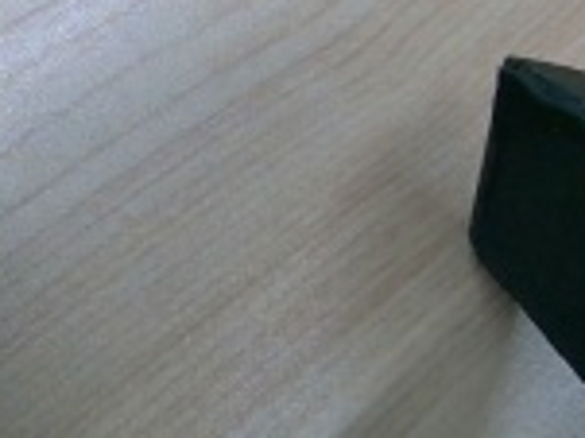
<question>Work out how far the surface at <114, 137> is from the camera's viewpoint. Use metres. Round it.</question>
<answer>The range from the camera to the surface at <114, 137> is 0.11 meters.</answer>
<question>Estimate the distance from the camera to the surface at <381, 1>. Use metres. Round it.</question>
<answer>The surface at <381, 1> sits 0.12 meters from the camera.</answer>
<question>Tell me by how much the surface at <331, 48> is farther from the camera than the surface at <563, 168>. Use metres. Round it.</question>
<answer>Along the optical axis, the surface at <331, 48> is offset behind the surface at <563, 168> by 0.03 meters.</answer>
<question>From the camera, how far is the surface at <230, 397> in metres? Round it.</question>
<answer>The surface at <230, 397> lies at roughly 0.10 meters from the camera.</answer>
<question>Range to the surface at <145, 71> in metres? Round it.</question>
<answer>From the lens, the surface at <145, 71> is about 0.11 meters away.</answer>
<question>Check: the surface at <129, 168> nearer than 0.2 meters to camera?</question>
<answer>Yes.</answer>
